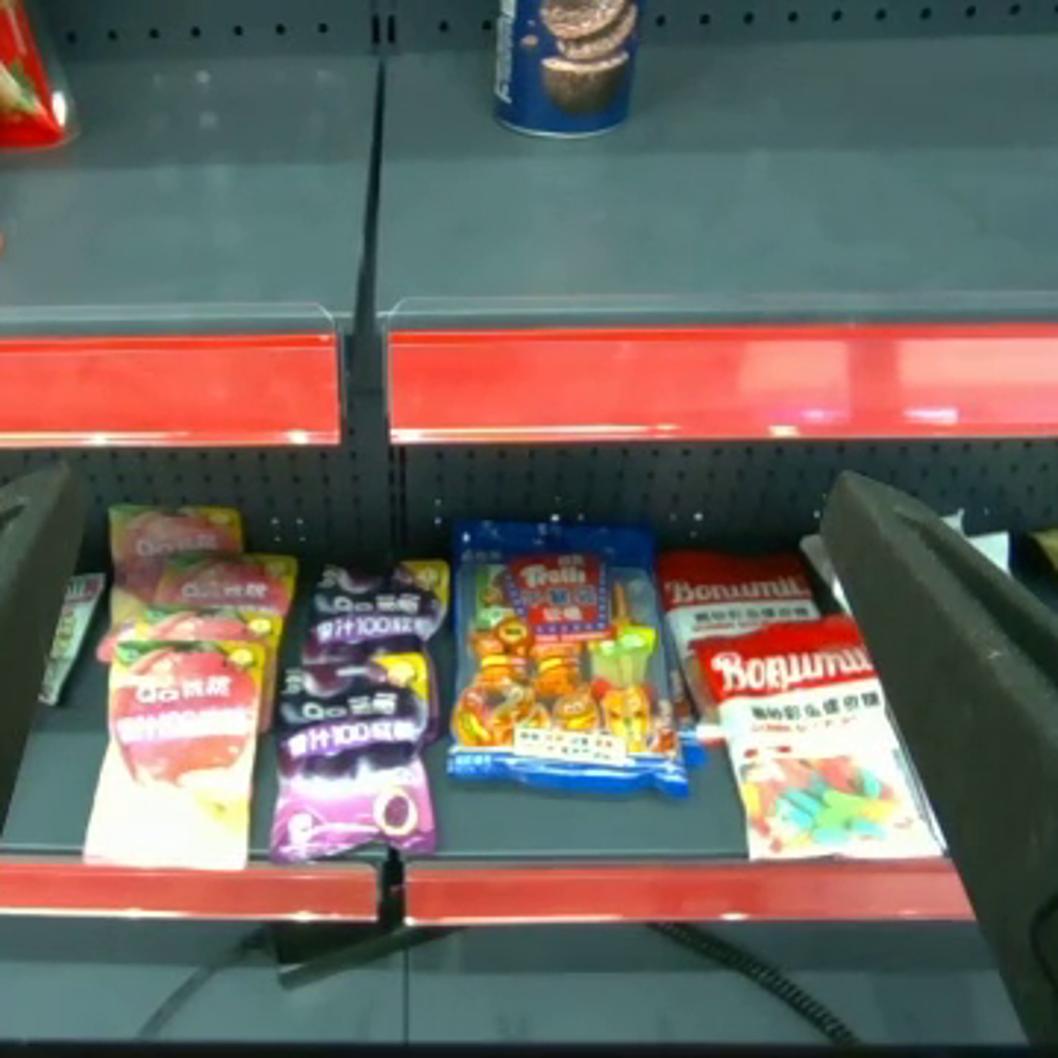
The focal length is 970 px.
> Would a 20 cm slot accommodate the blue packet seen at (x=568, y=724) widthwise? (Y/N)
Y
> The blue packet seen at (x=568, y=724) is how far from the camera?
I'd say 65.8 cm.
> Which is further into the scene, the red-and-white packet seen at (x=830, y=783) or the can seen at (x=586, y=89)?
The red-and-white packet is further.
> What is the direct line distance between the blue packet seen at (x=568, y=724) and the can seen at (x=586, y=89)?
Looks like 39.6 cm.
